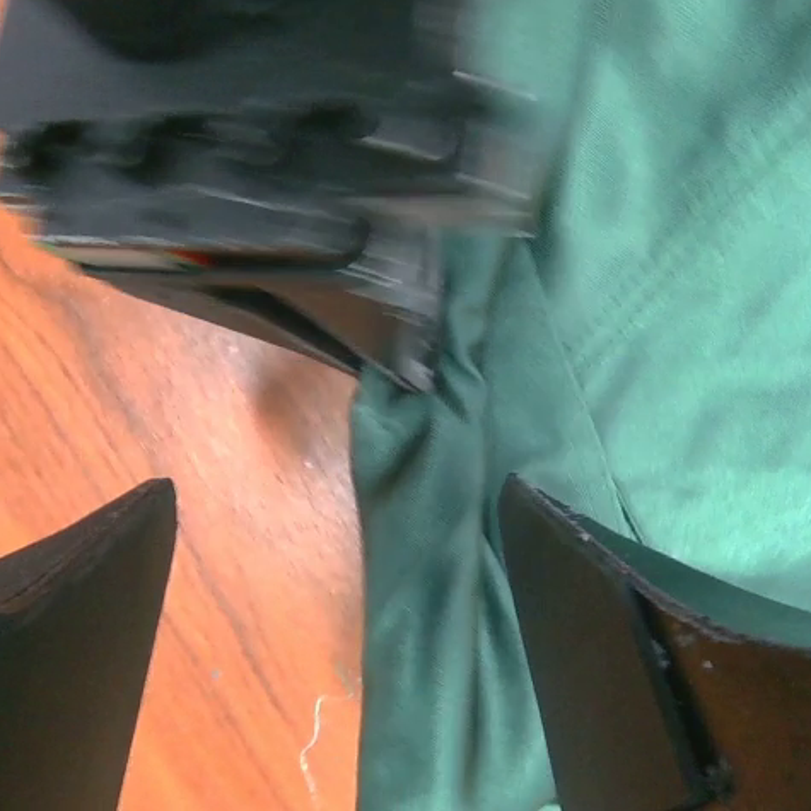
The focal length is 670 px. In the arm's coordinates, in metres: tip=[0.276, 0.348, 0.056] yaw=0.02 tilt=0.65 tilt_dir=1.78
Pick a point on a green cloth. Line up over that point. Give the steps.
Green cloth: pixel (663, 359)
Where the gripper would land: (357, 441)
Offset right in the picture: about 0.080 m
Offset up in the picture: about 0.025 m
Picture right, in the arm's axes = (cos(yaw), sin(yaw)) = (cos(0.02), sin(0.02)) = (1.000, 0.020)
Picture up, in the arm's axes = (-sin(yaw), cos(yaw)) = (-0.020, 1.000)
Move = offset right * picture right + offset up * picture up = 0.080 * (1.000, 0.020) + 0.025 * (-0.020, 1.000) = (0.080, 0.027) m
Goal = tip + move = (0.276, 0.348) + (0.080, 0.027) = (0.356, 0.375) m
Length of the move = sqrt(0.080^2 + 0.027^2) = 0.084 m
Lined up before the move (within 0.02 m)? 0.084 >= 0.02, so no
